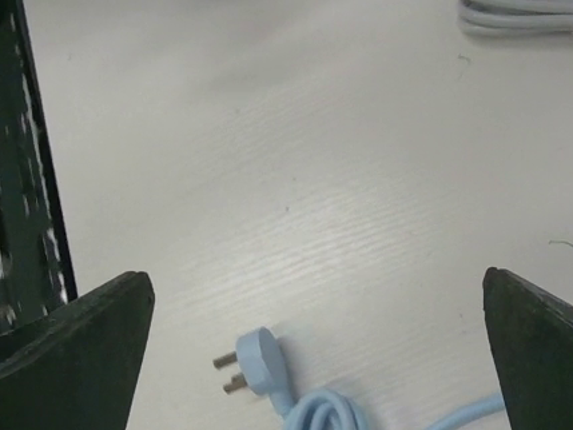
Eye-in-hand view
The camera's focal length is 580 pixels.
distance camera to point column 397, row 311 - 33.8 centimetres
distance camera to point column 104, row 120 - 44.8 centimetres
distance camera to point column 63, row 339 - 10.1 centimetres
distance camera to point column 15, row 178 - 45.6 centimetres
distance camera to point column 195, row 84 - 43.2 centimetres
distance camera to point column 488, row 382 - 31.1 centimetres
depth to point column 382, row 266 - 34.8 centimetres
